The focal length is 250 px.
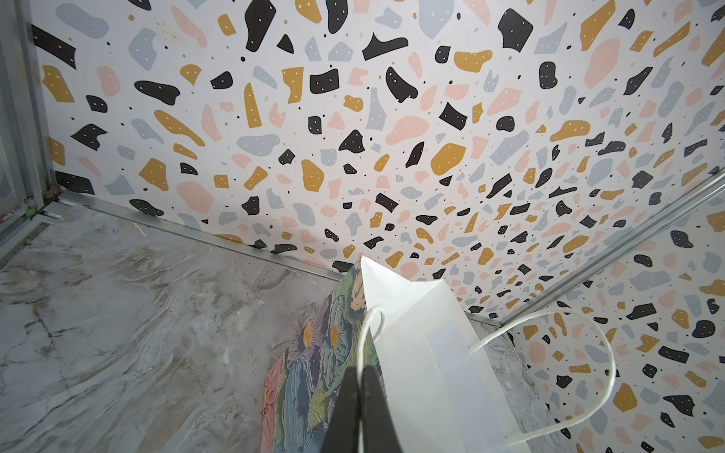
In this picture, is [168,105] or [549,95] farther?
[549,95]

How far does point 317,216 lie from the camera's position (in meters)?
0.518

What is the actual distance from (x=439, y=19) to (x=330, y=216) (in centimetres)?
34.1

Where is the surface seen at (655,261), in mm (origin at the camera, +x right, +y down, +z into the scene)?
(782, 54, 664)

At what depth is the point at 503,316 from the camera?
89.7 cm

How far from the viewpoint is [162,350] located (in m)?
0.329

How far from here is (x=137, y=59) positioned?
1.037ft

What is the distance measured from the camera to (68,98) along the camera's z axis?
13.07 inches

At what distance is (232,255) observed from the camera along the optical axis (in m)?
0.481

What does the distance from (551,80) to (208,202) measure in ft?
2.030

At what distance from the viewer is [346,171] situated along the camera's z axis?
462 millimetres

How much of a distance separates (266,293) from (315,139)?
0.886ft

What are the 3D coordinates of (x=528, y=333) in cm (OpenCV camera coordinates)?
(57.3, 30.0, 85.5)

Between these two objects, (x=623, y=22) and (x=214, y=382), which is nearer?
(x=214, y=382)

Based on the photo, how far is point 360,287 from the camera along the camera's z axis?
19.4 cm

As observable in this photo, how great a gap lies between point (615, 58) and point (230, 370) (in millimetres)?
742

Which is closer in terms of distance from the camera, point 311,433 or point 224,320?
point 311,433

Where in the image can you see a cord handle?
(370, 325)
